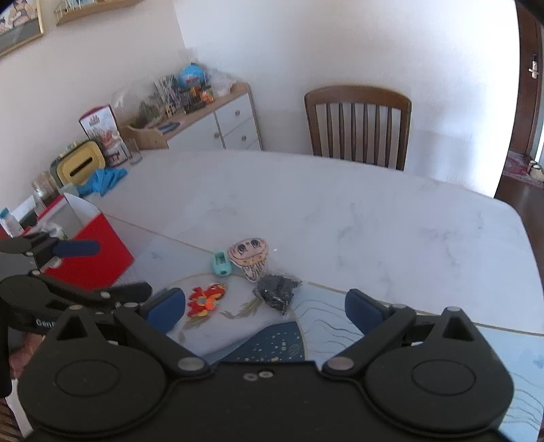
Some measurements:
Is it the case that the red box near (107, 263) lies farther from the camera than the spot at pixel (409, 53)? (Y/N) N
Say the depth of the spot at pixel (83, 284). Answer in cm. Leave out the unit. 30.8
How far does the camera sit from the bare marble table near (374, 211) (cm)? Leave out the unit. 37.1
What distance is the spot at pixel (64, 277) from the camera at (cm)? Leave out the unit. 27.8
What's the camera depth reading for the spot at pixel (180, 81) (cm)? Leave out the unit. 107.2
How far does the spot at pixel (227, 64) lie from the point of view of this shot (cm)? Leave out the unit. 107.9
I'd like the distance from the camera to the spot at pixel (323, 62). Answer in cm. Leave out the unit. 89.1
